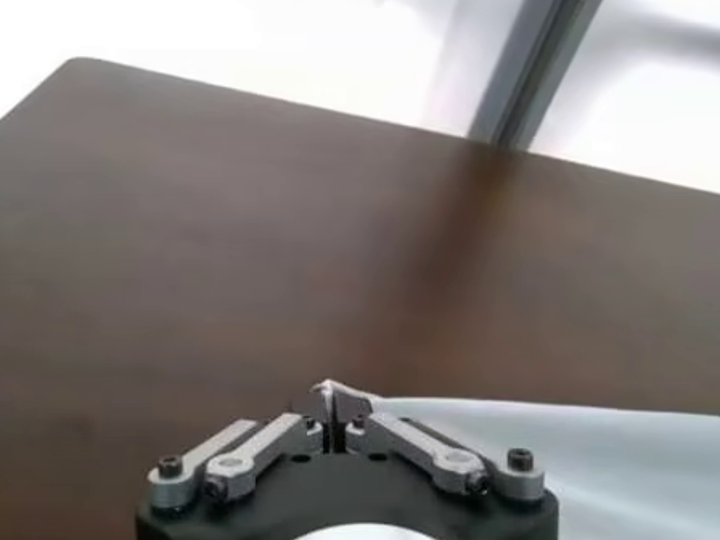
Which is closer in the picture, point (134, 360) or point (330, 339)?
point (134, 360)

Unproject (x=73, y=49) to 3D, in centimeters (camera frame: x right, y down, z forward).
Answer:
(-38.0, -29.3, 66.7)

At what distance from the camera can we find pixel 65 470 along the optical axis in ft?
0.65

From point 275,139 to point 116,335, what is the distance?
274 millimetres

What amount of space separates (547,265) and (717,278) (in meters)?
0.18

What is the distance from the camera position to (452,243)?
16.61 inches

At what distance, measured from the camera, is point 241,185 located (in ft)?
1.33

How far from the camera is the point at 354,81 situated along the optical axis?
29.31 inches

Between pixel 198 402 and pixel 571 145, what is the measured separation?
2.552 ft

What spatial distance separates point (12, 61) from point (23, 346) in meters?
0.61

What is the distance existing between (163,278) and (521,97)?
64.3 centimetres

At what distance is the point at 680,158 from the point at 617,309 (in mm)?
600

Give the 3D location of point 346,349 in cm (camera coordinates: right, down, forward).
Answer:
(-0.9, 4.5, 30.0)

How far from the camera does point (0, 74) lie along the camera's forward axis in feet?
2.20

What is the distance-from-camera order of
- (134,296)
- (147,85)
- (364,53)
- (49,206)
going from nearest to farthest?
(134,296), (49,206), (147,85), (364,53)

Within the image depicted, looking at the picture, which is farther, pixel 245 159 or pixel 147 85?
pixel 147 85

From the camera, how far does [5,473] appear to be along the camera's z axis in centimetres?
18.8

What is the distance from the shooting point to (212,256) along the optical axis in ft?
1.08

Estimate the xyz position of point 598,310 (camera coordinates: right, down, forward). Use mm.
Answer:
(174, 30, 405)

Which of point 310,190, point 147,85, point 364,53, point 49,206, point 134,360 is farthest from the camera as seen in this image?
point 364,53

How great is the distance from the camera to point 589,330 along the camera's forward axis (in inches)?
15.11

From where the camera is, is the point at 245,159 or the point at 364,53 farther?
the point at 364,53

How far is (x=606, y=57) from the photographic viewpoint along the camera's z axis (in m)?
0.78
